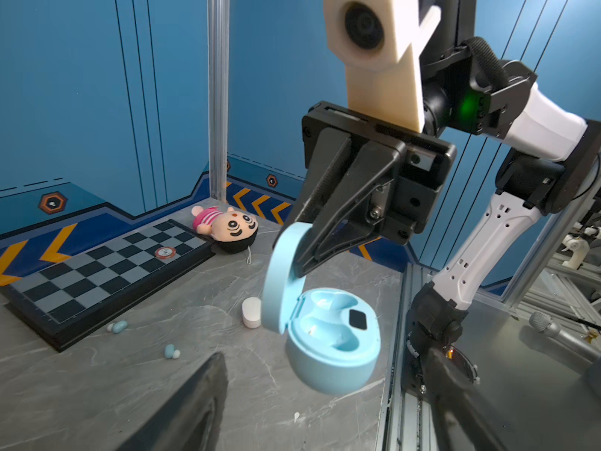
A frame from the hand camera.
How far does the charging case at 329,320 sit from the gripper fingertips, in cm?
2.3

